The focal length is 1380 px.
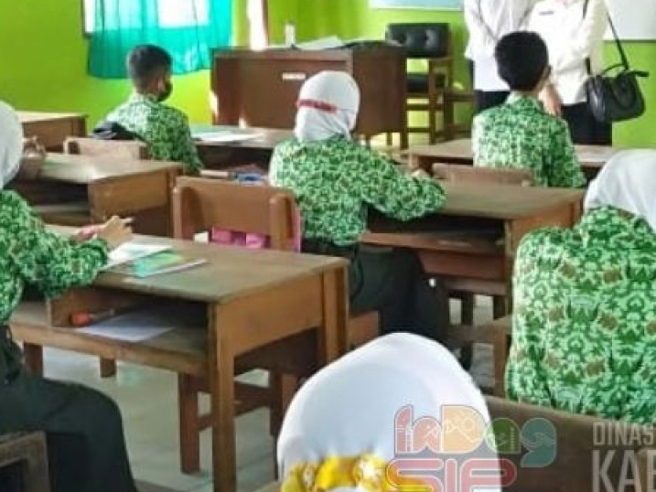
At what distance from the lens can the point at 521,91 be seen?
5.00 metres

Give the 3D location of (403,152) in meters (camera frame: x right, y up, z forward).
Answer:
(0.35, 0.43, 6.34)

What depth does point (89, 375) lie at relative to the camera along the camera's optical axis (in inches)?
191

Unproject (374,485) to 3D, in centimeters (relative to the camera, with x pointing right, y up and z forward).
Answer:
(4, -19, 110)

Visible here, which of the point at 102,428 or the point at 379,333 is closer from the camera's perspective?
the point at 102,428

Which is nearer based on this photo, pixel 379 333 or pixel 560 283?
pixel 560 283

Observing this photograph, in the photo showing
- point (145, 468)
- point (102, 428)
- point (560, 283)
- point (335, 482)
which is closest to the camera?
point (335, 482)

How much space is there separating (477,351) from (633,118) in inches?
130

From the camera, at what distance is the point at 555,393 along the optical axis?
7.66ft

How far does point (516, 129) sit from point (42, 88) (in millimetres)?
4575

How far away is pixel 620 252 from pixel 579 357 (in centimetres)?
19

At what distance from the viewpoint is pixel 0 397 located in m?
2.91

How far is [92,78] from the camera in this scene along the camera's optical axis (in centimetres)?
900

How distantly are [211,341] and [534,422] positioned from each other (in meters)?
1.29

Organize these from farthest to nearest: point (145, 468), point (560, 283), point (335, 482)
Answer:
point (145, 468), point (560, 283), point (335, 482)

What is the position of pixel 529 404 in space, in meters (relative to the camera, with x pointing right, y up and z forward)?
(0.30, -0.24, 2.09)

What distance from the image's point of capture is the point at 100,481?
307 centimetres

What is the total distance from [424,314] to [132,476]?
51.0 inches

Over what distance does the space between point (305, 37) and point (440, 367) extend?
941 cm

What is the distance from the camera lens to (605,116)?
715 cm

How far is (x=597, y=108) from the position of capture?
7.09m

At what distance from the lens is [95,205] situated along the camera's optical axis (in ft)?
16.1

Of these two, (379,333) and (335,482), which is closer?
(335,482)
